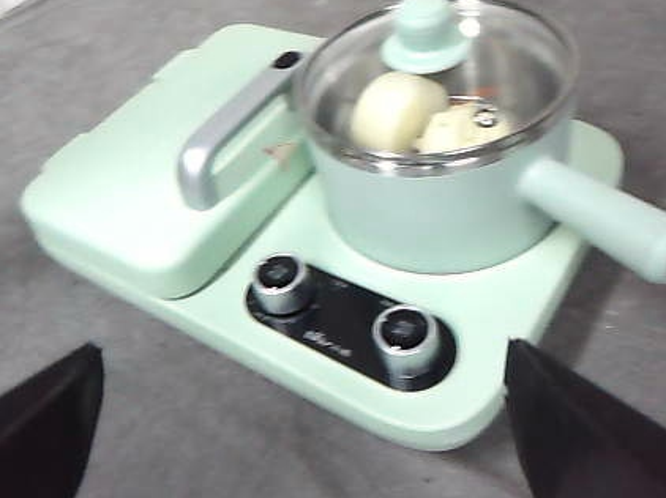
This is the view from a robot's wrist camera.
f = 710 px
The distance separating the small steamer at <439, 197> from the fingertips is 0.26 meters.
In the left-right direction, the handle at <606, 216> is displaced from the claw by 0.14 meters to the right.
The forward offset of the handle at <606, 216> from the gripper's fingertips along the gripper's pointing direction is 0.21 meters.
